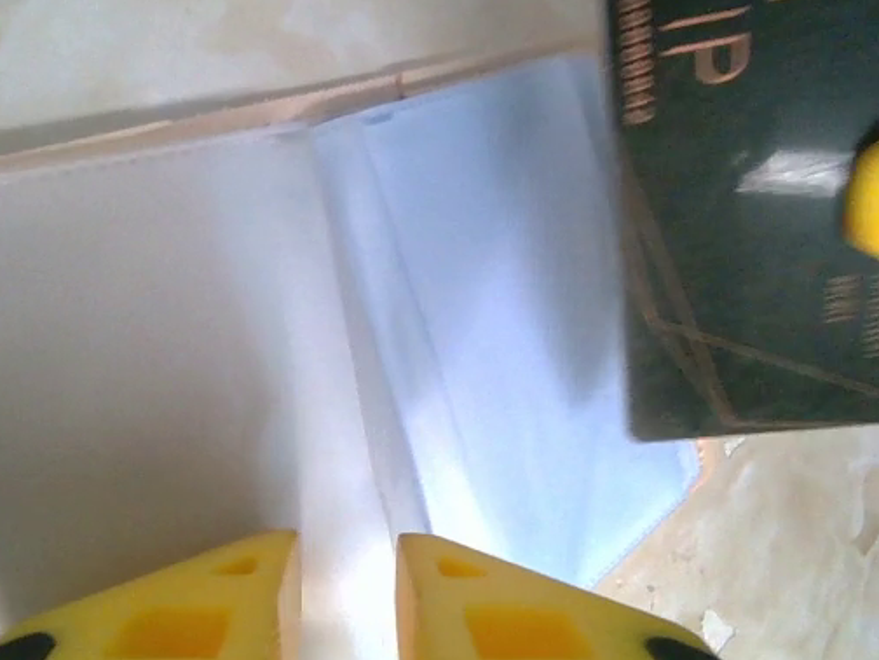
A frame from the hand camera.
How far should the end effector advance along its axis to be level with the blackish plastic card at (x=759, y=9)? 34 millimeters.
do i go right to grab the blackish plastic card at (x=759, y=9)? yes
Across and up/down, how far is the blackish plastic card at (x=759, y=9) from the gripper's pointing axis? Right: 56 millimeters; up: 69 millimeters.
